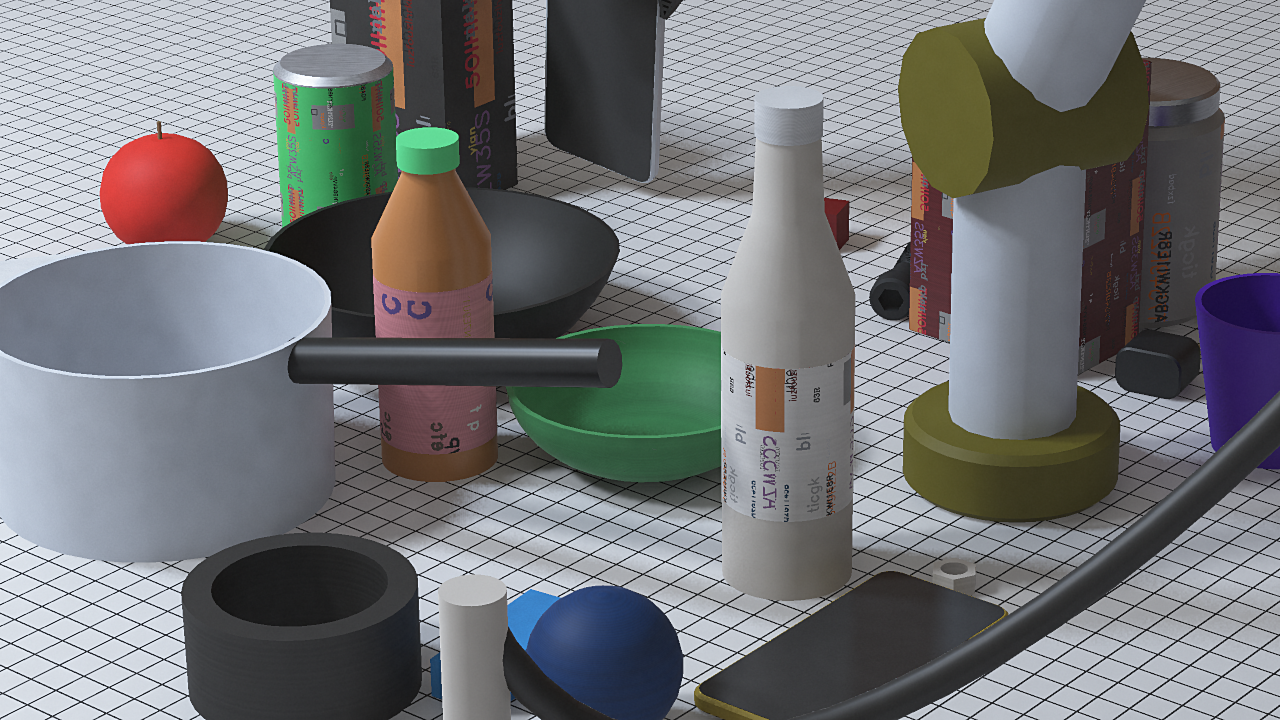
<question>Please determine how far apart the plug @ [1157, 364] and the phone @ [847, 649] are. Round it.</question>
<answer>Roughly 0.3 m</answer>
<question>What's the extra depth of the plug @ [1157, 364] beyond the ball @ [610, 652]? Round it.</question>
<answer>Roughly 0.3 m</answer>
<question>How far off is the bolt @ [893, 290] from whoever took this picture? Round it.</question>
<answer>Roughly 1.9 m</answer>
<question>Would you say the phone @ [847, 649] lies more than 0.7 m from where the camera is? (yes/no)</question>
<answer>Yes</answer>
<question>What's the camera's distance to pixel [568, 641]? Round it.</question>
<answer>Roughly 1.4 m</answer>
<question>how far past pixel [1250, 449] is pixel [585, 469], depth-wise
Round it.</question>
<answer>Roughly 0.6 m</answer>
